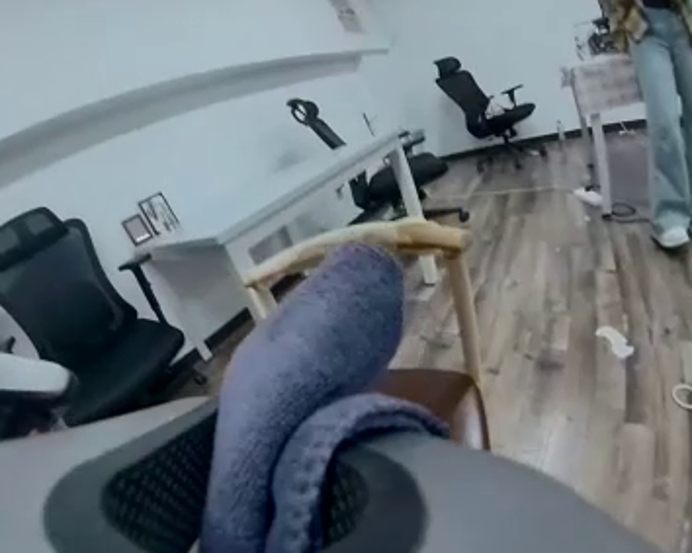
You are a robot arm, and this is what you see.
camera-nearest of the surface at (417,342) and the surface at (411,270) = The surface at (417,342).
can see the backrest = Y.
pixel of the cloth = (292,415)
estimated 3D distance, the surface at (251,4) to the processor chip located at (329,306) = Not found.
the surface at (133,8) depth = 0.98m.
